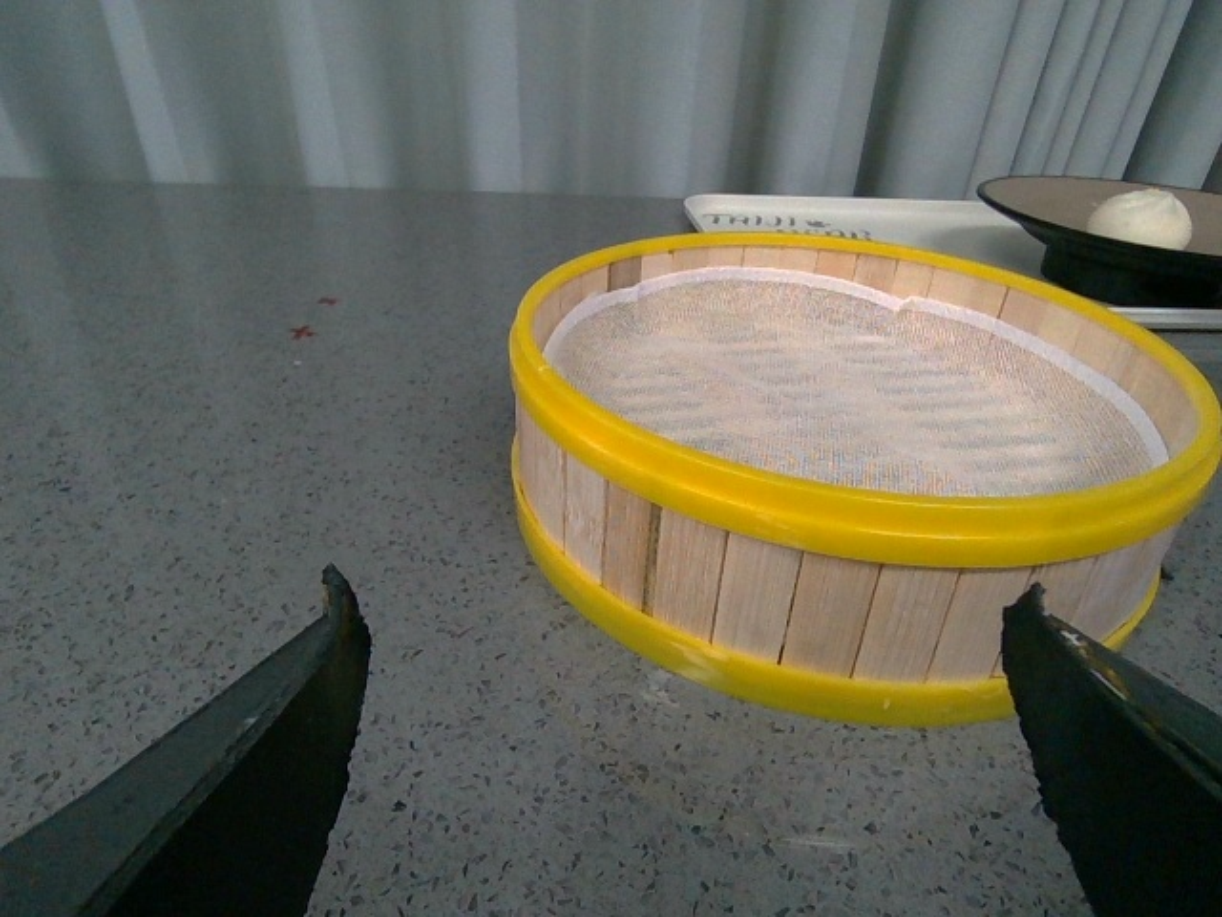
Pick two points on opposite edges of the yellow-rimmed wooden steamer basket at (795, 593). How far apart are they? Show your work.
True span ≈ 17.7 cm
Edges: (517, 424), (1172, 533)
Span in pixels = √((1172 − 517)² + (533 − 424)²) = 664 px
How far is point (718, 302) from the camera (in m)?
0.348
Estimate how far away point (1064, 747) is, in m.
0.087
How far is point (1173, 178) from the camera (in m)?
0.724
